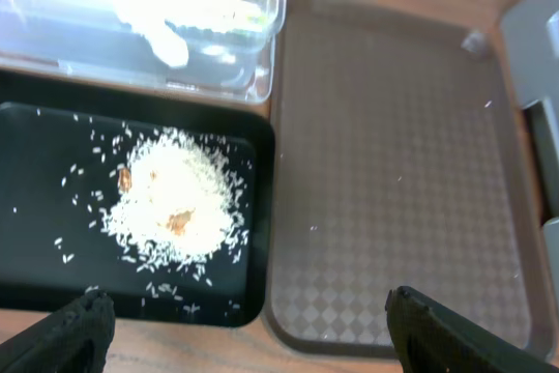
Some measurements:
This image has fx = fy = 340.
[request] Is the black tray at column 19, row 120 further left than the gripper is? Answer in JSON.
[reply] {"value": true}
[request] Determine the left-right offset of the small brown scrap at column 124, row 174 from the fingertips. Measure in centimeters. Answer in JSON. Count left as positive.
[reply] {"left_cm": 11.3}
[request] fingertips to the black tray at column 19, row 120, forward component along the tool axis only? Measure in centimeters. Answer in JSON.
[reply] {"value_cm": 23.2}
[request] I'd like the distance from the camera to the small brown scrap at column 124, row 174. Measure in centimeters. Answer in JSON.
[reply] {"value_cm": 30.8}
